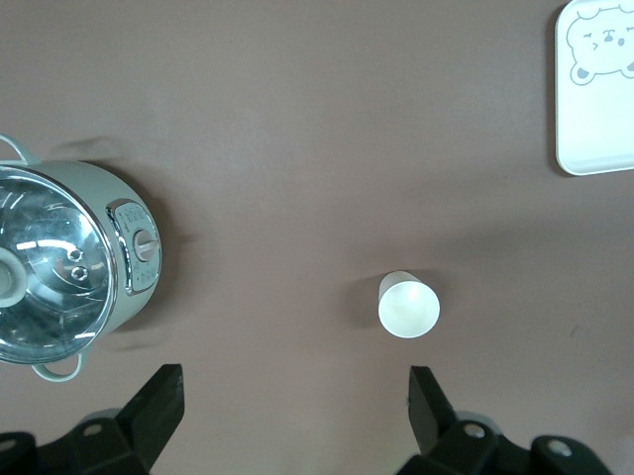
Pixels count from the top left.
Straight-line distance, gripper fingertips to the cup at [408, 304]? Answer in a sentence. Answer: Distance is 350 millimeters.
